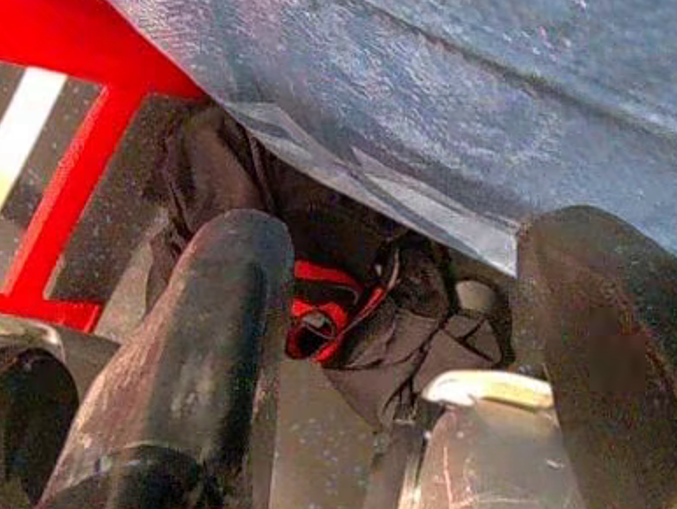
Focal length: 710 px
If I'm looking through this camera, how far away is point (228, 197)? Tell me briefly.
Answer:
The z-distance from the camera to point (228, 197) is 73.9 cm.
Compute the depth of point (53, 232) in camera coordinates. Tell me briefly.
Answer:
The camera is separated from point (53, 232) by 66.5 cm.
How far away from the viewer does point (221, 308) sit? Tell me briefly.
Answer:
From the lens, point (221, 308) is about 6.9 cm away.
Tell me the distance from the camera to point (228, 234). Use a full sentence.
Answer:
Relative to the camera, point (228, 234) sits at a depth of 8.2 cm.
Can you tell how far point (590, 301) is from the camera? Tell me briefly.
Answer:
The image puts point (590, 301) at a depth of 8.0 cm.
